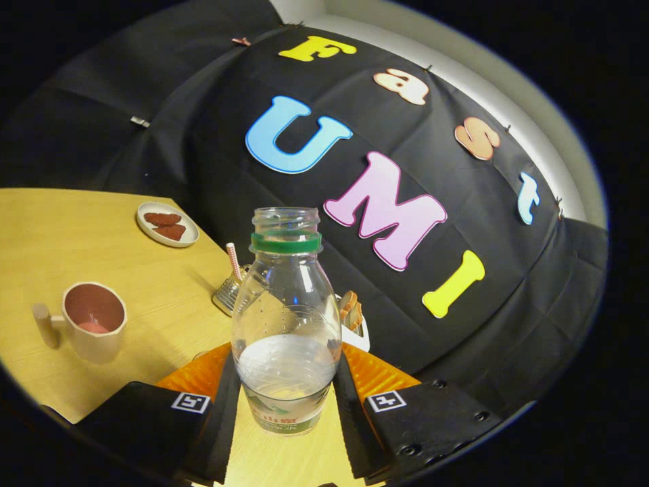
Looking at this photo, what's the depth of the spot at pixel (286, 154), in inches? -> Close to 26.6 in.
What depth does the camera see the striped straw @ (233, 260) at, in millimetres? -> It's about 366 mm away.
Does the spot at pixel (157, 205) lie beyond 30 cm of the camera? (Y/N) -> Y
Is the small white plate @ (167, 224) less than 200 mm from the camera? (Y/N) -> N
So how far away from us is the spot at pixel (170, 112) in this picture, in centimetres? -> The depth is 64.2 cm.
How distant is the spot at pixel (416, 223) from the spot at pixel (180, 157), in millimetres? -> Roughly 948 mm.
